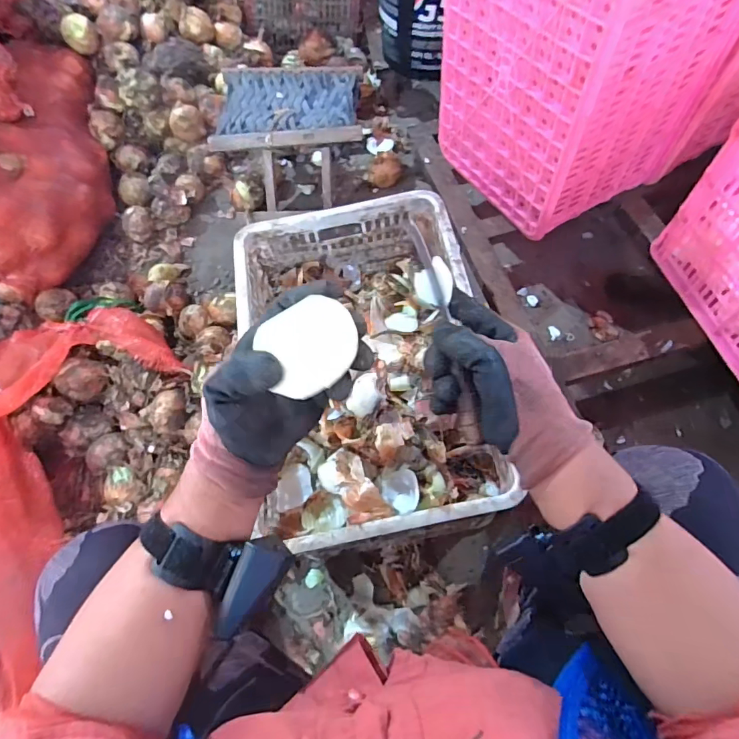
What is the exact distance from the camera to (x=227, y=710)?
367mm

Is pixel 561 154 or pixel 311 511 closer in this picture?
pixel 311 511

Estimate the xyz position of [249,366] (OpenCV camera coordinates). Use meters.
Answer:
(-0.075, -0.002, 0.276)

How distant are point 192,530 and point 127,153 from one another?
1138 mm

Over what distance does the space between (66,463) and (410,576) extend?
2.255ft

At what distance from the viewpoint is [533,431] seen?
1.018 feet

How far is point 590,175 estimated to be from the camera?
76.6cm

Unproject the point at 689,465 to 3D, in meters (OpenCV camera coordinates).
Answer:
(0.250, 0.075, 0.345)

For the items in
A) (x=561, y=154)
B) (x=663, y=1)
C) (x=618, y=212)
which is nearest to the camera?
(x=663, y=1)

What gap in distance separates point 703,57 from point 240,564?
91.1 centimetres

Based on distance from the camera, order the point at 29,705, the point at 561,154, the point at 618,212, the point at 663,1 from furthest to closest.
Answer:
the point at 618,212 > the point at 561,154 > the point at 663,1 > the point at 29,705

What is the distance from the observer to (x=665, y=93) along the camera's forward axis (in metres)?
0.69

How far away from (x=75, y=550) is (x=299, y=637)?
1.598ft

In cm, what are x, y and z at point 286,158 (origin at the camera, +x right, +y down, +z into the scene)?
(-21.9, -56.0, 117.0)

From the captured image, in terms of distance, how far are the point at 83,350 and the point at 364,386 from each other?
0.65m

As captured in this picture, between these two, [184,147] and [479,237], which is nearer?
[479,237]

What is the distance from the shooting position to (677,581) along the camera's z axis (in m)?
0.28

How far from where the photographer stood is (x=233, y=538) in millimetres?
335

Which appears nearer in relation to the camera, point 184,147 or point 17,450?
point 17,450

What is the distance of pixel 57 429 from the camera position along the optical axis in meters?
0.83

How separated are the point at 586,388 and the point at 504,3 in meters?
0.65

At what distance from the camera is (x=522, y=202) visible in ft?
2.73

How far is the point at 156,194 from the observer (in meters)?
1.04
